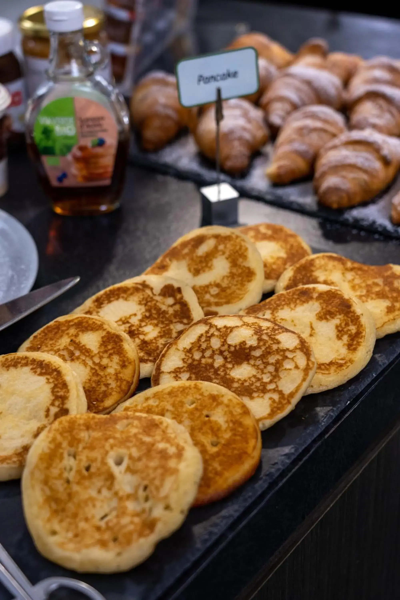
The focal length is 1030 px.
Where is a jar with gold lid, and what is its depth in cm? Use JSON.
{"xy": [42, 42], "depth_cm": 89.9}
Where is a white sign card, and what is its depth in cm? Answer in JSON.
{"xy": [217, 75], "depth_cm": 80.4}
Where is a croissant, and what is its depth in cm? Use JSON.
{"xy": [300, 92], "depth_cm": 97.7}
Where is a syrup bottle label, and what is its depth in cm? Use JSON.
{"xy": [77, 142], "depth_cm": 82.3}
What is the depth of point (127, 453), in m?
0.584
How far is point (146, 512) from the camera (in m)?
0.569
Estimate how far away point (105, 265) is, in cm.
80.5
